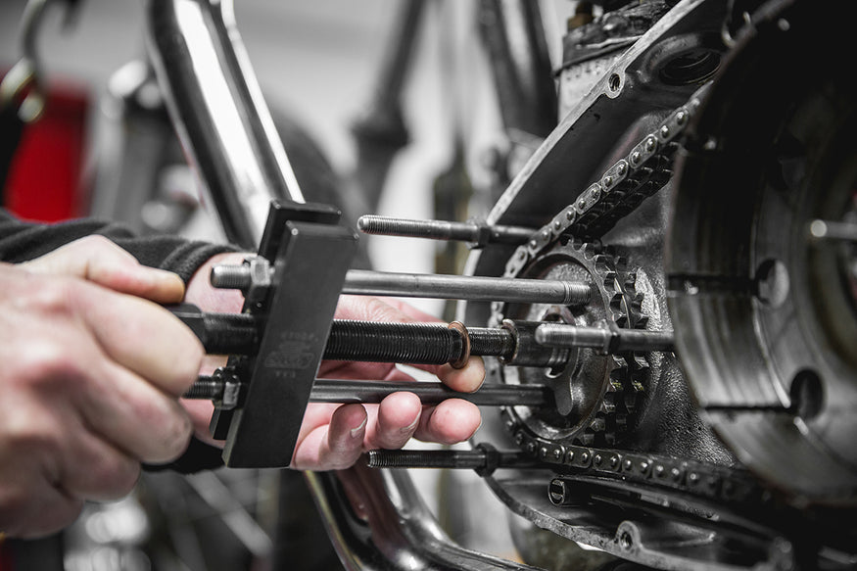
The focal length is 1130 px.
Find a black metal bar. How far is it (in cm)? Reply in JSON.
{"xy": [427, 393], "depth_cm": 42.9}
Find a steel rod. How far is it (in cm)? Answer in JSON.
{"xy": [434, 285], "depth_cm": 39.9}
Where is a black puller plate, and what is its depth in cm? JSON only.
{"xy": [289, 344], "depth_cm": 37.0}
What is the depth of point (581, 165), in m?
0.453
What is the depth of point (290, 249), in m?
0.357
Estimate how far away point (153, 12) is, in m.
0.590
